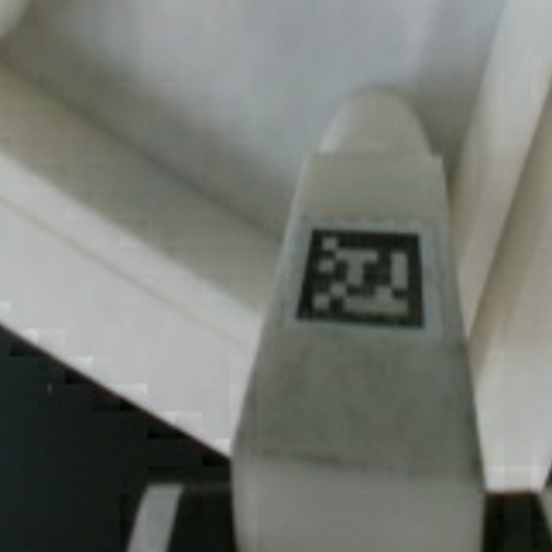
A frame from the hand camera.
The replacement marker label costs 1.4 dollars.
### From this vantage point, how far off is the surface at x=156, y=162?
The depth of the surface at x=156, y=162 is 15.6 centimetres.

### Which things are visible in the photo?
The photo shows a pale gripper finger bearing a square black-and-white marker, several white surfaces with raised edges, and dark areas near the bottom.

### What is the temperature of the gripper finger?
The temperature of the gripper finger cannot be determined from the photo.

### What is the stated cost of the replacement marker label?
The stated cost of the replacement marker label is 1.4 dollars.

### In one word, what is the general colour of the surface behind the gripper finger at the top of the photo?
White

### Give me the range from the camera to the point at pixel x=378, y=121.
The distance from the camera to the point at pixel x=378, y=121 is 13.3 centimetres.

### Give me the range from the camera to the surface at x=337, y=217.
The surface at x=337, y=217 appears at a camera distance of 9.4 centimetres.

